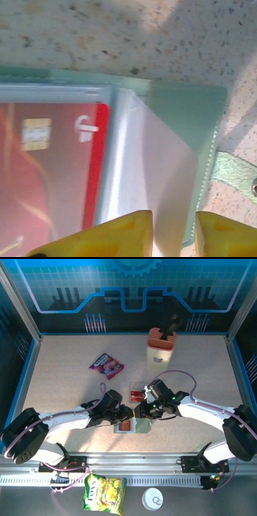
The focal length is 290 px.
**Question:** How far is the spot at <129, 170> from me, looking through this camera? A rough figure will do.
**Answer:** About 0.14 m

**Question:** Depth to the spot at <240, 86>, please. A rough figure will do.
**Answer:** About 0.18 m

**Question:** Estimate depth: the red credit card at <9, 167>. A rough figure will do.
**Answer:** About 0.10 m

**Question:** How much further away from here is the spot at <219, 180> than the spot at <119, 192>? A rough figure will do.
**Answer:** About 0.05 m

